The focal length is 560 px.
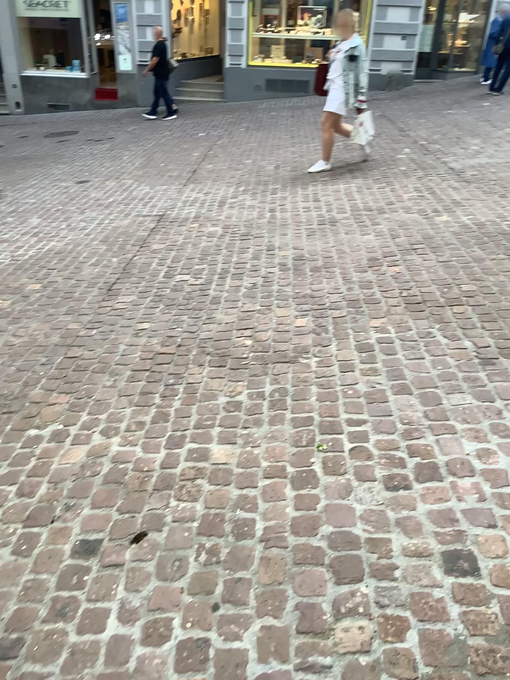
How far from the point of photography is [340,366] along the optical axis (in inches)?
107

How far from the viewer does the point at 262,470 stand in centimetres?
212

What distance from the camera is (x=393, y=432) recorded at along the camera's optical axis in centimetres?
223

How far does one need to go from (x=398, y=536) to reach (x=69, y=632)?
1.01 metres

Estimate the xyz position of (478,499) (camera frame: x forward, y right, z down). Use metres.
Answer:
(1.87, 0.74, 0.55)

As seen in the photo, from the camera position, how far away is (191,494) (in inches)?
80.4

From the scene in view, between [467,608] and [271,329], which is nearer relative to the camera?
[467,608]

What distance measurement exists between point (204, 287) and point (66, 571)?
2280 mm

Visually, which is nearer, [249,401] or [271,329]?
[249,401]

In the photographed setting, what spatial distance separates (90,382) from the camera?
2.82m

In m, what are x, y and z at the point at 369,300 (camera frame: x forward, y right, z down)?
(3.35, 0.68, -0.19)

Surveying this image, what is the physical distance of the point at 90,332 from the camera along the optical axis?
10.9 ft

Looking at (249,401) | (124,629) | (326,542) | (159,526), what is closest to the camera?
(124,629)

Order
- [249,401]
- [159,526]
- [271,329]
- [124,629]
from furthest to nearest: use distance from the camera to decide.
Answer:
[271,329] > [249,401] > [159,526] > [124,629]

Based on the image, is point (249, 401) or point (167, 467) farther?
point (249, 401)

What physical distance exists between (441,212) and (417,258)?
3.57 ft

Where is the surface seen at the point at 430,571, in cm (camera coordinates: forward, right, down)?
(164, 51, 69)

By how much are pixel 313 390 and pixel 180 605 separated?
117 centimetres

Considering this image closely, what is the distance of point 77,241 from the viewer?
4910mm

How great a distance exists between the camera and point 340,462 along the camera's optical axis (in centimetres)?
211

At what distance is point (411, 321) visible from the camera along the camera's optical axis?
306cm

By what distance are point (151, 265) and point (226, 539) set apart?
2.78 metres

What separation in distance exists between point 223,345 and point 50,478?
3.80 feet
